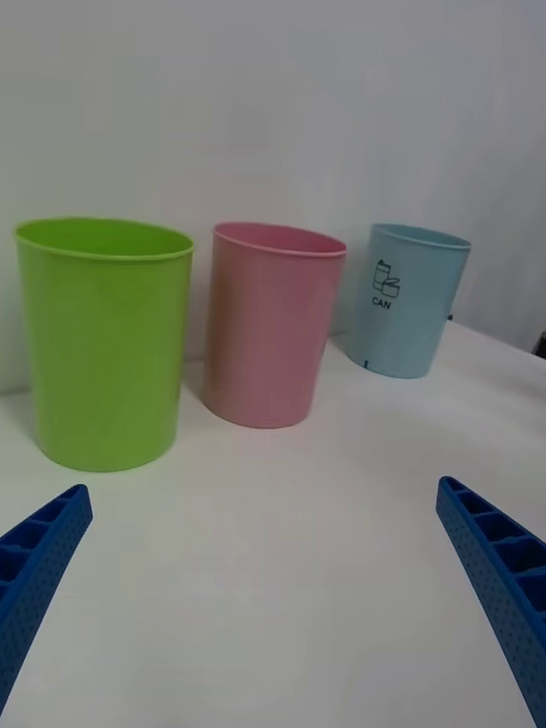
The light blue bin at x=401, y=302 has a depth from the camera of sixty-five centimetres.
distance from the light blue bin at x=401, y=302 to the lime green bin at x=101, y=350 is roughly forty-two centimetres
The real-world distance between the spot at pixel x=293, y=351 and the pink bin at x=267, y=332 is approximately four centimetres.
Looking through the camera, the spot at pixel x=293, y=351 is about fifty centimetres away.
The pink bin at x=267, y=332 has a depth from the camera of forty-eight centimetres.
